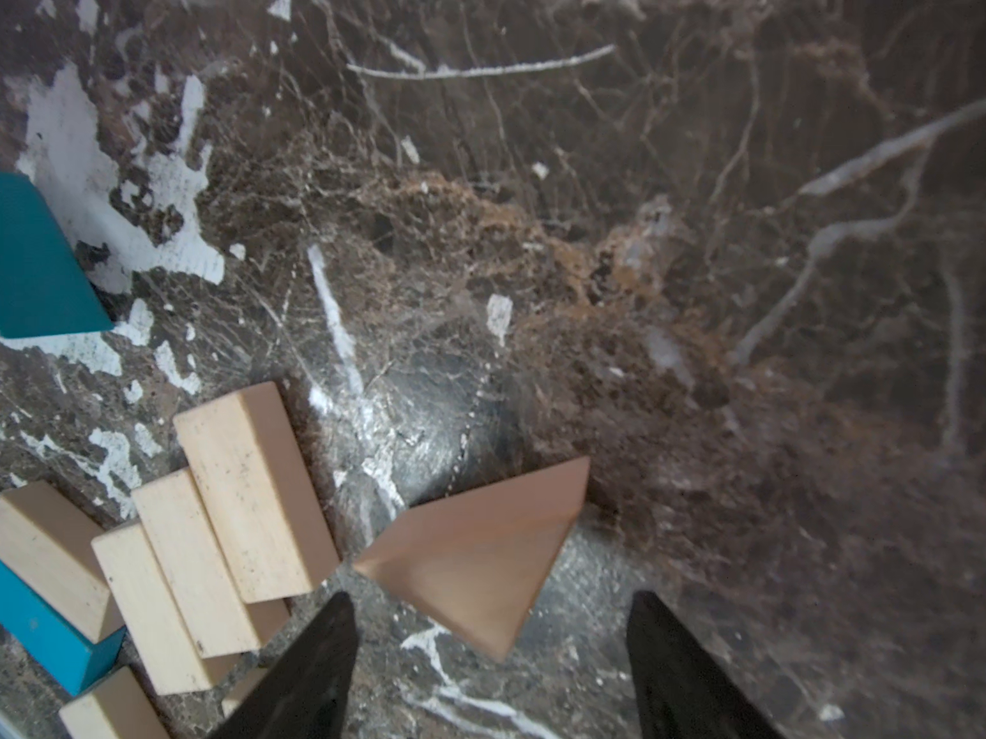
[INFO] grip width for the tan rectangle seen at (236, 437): 3.2 cm
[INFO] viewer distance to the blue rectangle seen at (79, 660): 16.9 cm
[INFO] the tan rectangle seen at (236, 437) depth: 12.5 cm
